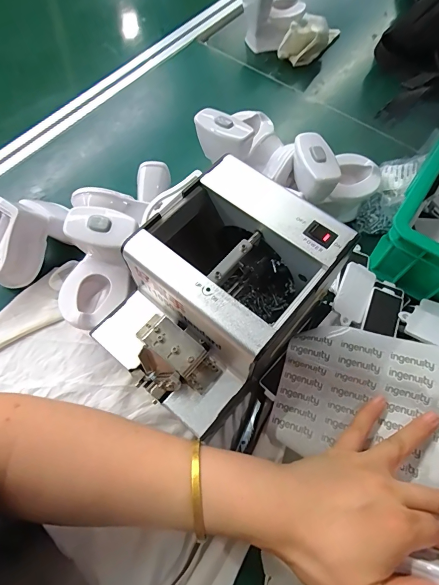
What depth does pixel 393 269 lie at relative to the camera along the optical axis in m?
0.369

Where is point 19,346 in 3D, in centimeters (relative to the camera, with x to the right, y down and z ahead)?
(-20.9, 5.7, 36.8)

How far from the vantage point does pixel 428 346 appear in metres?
0.318

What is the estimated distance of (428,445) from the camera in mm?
292

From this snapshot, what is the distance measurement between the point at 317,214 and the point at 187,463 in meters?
0.199

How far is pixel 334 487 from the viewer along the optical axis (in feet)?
0.771

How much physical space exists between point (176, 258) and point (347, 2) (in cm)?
107.5

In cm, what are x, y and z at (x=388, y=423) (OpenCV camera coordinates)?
(14.6, 11.4, 30.5)

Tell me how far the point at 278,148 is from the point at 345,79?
97.0cm

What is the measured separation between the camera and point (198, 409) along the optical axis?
0.270m

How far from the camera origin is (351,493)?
232 mm

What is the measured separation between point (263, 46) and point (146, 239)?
491 millimetres

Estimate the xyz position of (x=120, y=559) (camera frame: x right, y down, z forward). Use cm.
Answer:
(-8.1, 21.9, 28.8)

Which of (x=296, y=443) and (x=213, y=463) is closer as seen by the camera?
(x=213, y=463)

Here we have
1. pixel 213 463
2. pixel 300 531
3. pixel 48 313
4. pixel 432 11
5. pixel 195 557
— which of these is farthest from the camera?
pixel 432 11

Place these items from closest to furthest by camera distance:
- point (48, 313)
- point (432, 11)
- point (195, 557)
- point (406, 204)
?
1. point (195, 557)
2. point (406, 204)
3. point (48, 313)
4. point (432, 11)

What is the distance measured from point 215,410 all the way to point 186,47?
23.15 inches

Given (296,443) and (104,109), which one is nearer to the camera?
(296,443)

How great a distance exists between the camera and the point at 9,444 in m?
0.229

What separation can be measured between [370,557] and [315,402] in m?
0.125

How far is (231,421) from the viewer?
0.332 m

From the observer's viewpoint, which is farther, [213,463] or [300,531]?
[213,463]

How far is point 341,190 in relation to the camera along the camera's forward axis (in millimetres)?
386
